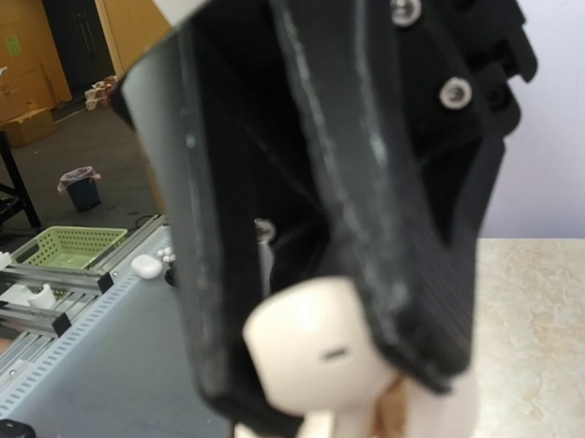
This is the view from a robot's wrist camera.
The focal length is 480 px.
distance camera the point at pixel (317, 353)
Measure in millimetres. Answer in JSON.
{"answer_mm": 48}
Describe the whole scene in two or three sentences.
Black gripper fingers fill the middle of the view, with a smooth white object that has a dark slot between them. A grey surface with a metal-framed edge and a green perforated basket are on the left, and a beige marbled surface is on the right. Further back there's a dark floor with a lined bin, a cardboard box and wooden panels.
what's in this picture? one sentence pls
A close-up of a black gripper around a small white object, with a grey work surface and a room behind it.
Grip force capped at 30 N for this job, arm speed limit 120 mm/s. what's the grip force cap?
30 N
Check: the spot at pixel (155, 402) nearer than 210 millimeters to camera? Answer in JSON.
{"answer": false}
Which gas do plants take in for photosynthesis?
Plants take in carbon dioxide.
